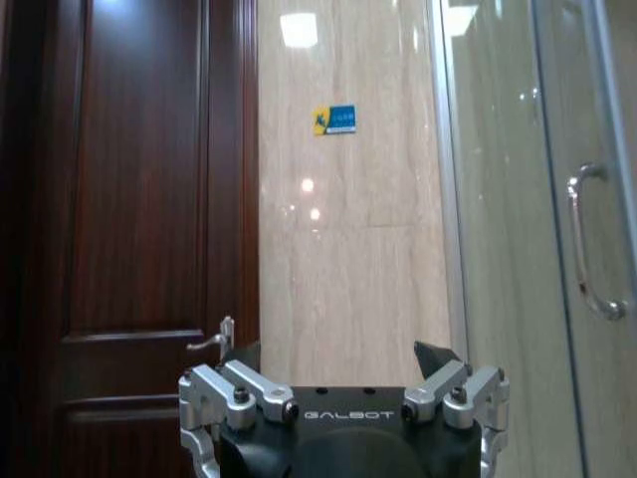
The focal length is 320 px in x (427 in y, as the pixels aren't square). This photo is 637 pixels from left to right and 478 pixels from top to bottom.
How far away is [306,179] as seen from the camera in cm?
90.1

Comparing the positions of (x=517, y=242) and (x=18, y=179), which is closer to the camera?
(x=517, y=242)

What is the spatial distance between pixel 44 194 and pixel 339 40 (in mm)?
974

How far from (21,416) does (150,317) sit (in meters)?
0.411

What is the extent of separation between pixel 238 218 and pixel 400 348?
0.502m

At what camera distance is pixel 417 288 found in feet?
2.800

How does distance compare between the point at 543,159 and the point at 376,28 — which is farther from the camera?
the point at 376,28

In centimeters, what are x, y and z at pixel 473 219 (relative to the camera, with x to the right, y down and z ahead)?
(38.3, -4.3, 82.2)

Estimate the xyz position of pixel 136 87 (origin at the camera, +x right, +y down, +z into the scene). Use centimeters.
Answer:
(-59.8, -37.6, 104.6)

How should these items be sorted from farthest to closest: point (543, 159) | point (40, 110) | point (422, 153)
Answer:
1. point (40, 110)
2. point (422, 153)
3. point (543, 159)

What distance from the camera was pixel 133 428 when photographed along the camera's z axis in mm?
924

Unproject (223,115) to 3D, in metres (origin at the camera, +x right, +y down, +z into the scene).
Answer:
(-0.311, -0.301, 1.024)

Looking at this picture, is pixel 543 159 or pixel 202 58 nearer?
pixel 543 159

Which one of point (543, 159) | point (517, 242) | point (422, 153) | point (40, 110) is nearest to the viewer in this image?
point (543, 159)

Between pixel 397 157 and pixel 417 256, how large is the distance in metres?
0.210

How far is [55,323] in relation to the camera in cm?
96.3

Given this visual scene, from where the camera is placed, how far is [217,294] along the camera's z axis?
95.8 cm

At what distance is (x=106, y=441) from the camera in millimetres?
923

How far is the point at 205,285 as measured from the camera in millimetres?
964

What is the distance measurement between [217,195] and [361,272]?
1.558 feet

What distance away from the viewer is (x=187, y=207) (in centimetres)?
99.4

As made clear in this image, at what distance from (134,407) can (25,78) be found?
0.822m

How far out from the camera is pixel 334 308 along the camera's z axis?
0.856 m
